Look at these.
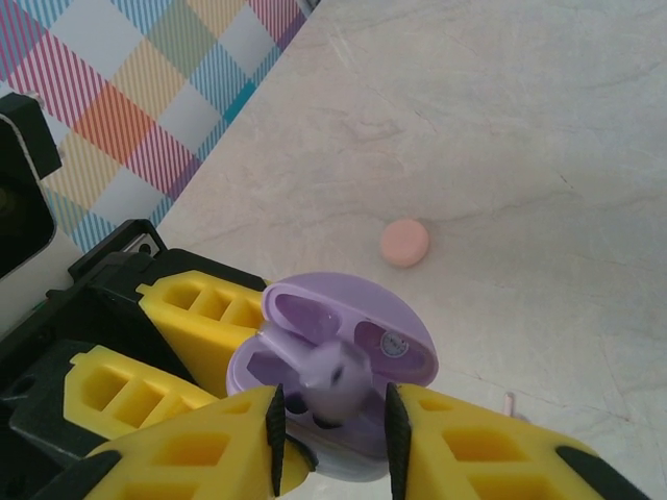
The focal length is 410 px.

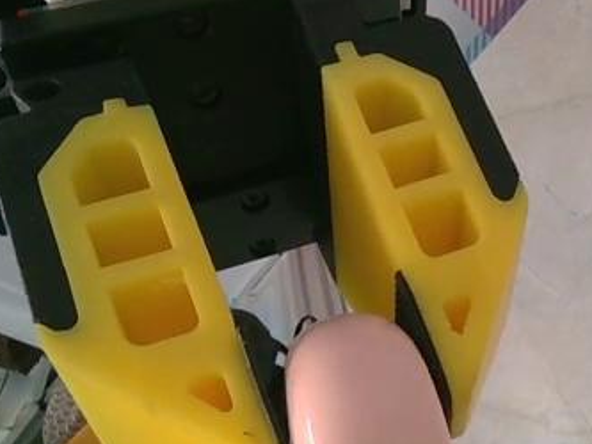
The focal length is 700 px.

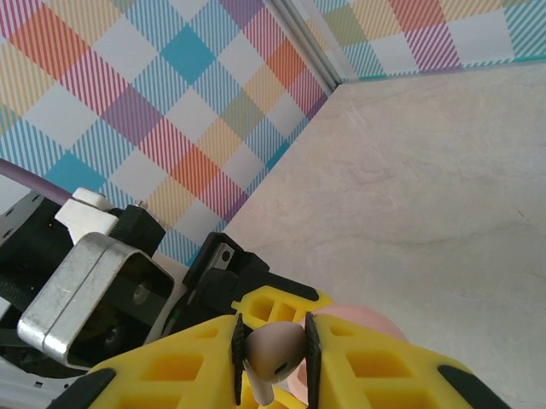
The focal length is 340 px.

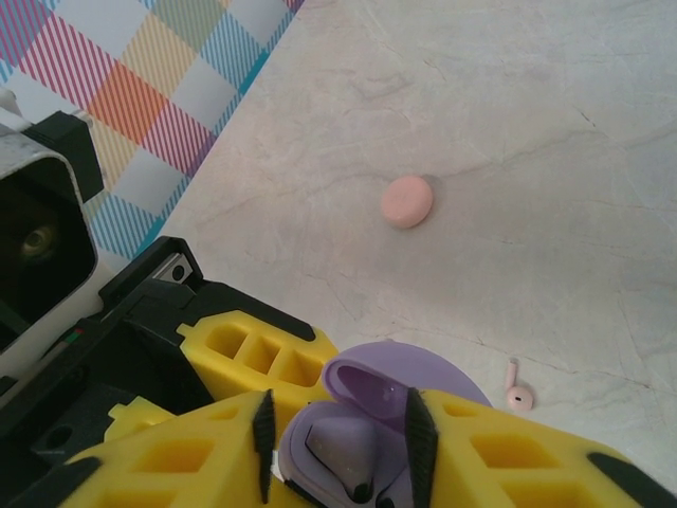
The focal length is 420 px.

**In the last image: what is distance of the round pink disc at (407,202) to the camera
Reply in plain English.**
The depth is 36.7 cm.

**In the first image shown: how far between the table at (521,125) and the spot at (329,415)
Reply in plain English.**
Around 40.8 cm, point to point.

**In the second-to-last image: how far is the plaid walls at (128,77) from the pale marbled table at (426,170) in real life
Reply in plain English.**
Somewhere around 56.9 cm.

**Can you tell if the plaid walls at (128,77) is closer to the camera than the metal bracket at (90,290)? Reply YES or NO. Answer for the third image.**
NO

